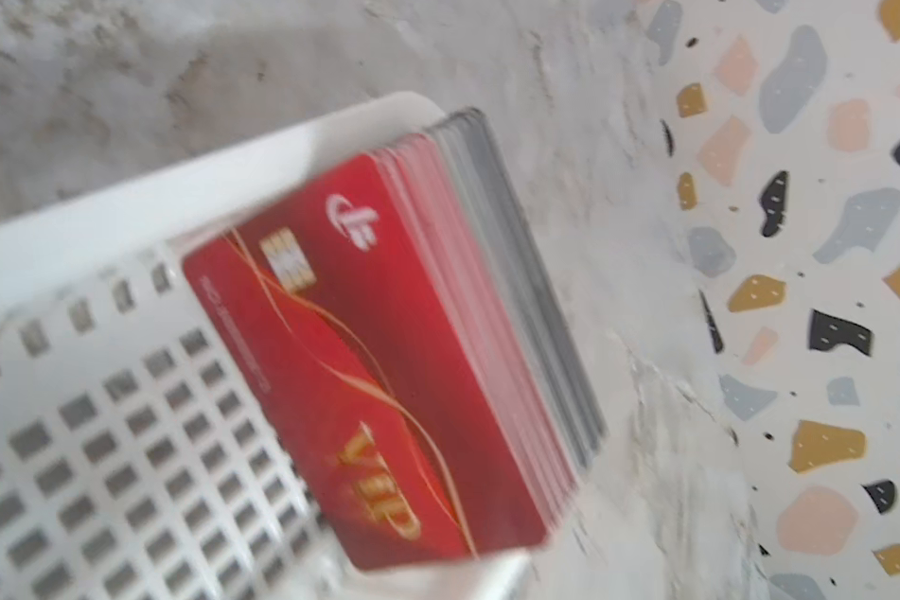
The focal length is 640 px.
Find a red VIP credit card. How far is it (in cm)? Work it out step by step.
Location: (316, 284)
Opposite edges: (300, 190), (466, 557)
Apparent size = √((466 − 300)² + (557 − 190)²) = 403 px
Physical size ≈ 8.4 cm
Distance from the camera = focal length × physical size ÷ apparent size = 640 × 8.4 ÷ 403 = 13.3 cm
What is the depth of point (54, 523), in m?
0.12
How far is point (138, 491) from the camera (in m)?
0.13
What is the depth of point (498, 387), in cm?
13.0
